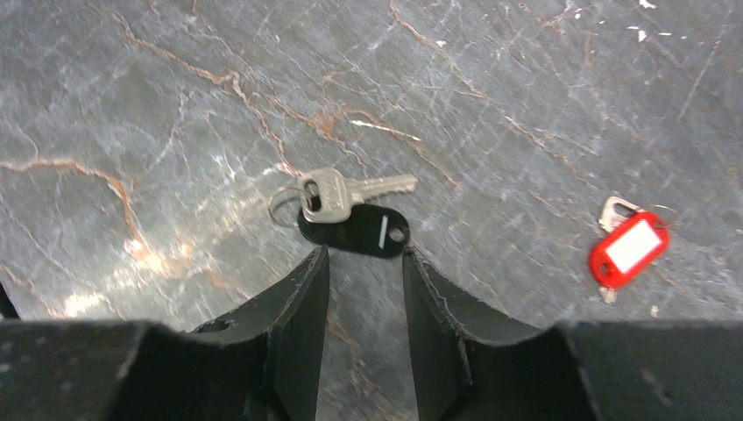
L/R offset from the jaws to the silver key at pixel column 344, row 192 (inches; count right as positive) ... -0.4
forward reach from the jaw tips to the black-headed key at pixel column 372, row 234 (inches) ... 0.5
required lateral move for the red-headed key at pixel column 635, row 243 ... right
lateral move to align with the black-headed key at pixel column 372, row 234 (inches; count right as positive) ... 0.1
distance camera to the silver key at pixel column 344, row 192 (inches) ... 6.4
